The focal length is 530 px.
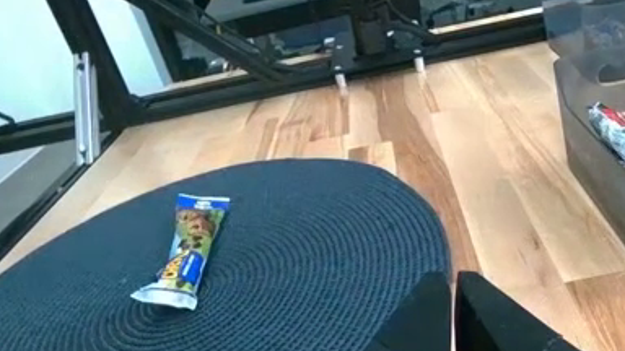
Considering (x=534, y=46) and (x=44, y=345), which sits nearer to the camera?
(x=44, y=345)

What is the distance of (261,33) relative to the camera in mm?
1090

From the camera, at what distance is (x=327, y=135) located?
22.81 inches

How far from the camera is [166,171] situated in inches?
23.80

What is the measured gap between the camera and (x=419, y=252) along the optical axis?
34.4cm

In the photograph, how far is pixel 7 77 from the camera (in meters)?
2.867

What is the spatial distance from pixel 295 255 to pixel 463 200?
134mm

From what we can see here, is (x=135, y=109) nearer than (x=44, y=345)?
No

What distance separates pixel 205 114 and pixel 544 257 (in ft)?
1.792

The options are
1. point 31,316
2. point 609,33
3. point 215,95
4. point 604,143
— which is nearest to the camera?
point 604,143

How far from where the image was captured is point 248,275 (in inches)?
14.87

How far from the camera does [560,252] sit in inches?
12.26

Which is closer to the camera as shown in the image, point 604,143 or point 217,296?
point 604,143

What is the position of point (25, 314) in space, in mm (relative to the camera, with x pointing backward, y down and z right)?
(-406, 100, -202)

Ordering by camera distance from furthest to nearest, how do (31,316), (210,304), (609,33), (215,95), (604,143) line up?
(215,95)
(609,33)
(31,316)
(210,304)
(604,143)

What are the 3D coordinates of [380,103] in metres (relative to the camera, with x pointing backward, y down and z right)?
(-0.626, -0.086, 0.082)

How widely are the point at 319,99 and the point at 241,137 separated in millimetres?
117

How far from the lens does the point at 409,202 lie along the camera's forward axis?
405 millimetres

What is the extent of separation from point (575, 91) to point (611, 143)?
0.052 m

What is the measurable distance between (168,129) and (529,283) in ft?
1.827

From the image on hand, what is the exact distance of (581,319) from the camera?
25.9cm

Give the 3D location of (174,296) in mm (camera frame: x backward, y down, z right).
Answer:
(-357, 79, -87)

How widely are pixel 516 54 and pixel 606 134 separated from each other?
1.118ft
